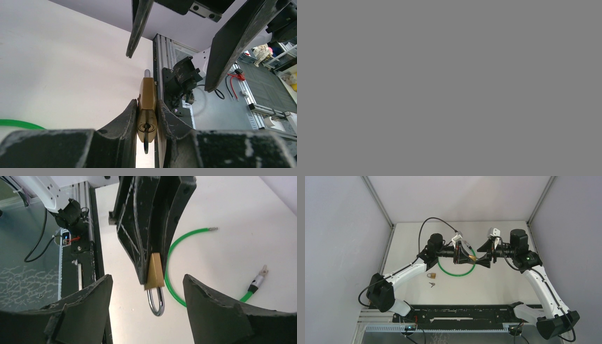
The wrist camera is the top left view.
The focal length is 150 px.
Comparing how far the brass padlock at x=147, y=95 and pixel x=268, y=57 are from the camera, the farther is pixel x=268, y=57.
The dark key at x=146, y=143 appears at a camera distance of 4.8 in.
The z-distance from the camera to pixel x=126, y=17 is 25.8 in.
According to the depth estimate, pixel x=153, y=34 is 28.8 in from the camera.
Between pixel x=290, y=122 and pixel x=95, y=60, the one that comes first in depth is pixel x=95, y=60.
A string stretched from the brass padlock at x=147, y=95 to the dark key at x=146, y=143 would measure 1.5 in.
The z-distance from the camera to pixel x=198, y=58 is 17.2 in.
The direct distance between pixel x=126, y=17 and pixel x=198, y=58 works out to 15.5 in.
